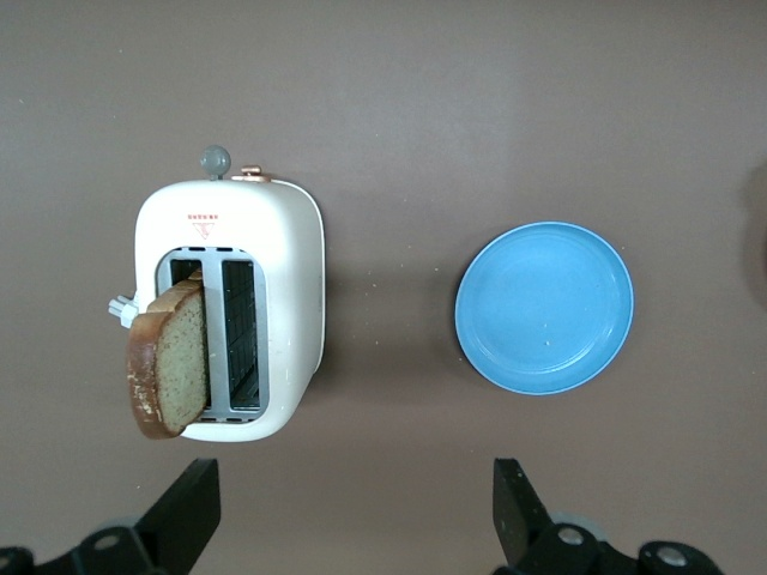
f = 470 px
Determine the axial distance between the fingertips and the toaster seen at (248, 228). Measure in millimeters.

About 204mm, forward only.

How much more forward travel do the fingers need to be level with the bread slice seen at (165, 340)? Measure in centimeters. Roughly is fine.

Close to 16cm.

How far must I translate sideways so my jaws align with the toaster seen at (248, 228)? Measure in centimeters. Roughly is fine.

Just about 10cm left.

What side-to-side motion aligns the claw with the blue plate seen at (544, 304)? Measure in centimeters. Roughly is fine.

Around 19cm right.

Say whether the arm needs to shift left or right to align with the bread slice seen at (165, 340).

From what I can see, left.

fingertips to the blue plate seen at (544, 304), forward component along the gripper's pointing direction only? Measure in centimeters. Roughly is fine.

37cm in the pointing direction.

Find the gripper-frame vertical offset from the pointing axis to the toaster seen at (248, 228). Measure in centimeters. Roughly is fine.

It's 9cm up in the gripper's frame.

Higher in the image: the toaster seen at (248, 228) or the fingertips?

The toaster seen at (248, 228) is higher in the image.

